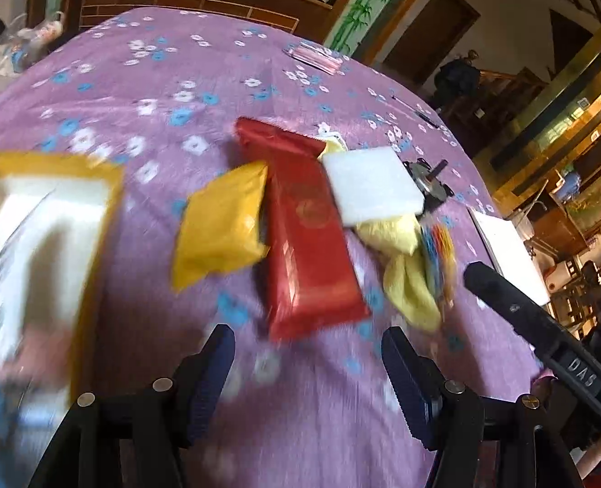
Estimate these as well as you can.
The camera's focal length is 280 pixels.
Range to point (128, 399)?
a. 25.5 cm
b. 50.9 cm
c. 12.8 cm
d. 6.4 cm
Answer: d
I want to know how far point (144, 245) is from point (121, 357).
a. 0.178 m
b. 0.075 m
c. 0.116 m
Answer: b
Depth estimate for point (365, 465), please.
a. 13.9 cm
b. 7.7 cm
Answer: a
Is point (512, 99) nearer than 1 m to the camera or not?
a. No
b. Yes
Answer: a
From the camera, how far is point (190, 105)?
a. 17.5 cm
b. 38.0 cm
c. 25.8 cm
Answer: c
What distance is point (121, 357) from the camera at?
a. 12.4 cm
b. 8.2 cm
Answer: a
